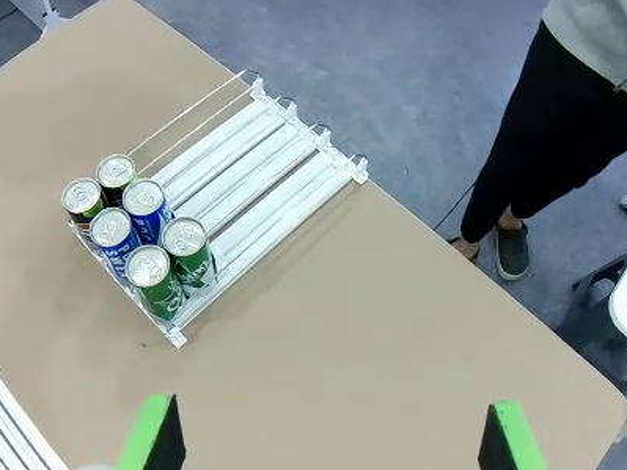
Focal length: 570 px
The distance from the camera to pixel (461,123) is 2.04 m.
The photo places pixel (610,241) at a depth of 1.85 m.
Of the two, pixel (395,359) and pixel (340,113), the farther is pixel (340,113).
